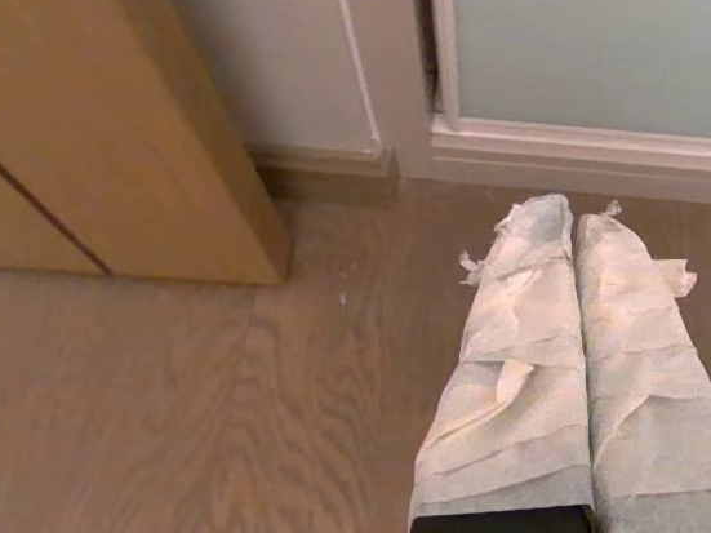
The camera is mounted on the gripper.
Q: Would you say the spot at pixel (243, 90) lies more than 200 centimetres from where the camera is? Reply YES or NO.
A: NO
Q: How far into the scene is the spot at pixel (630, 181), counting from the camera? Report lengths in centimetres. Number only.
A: 75.5
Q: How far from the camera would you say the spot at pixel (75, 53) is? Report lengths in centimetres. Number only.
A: 48.2
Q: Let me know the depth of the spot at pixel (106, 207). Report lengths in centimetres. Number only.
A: 66.4
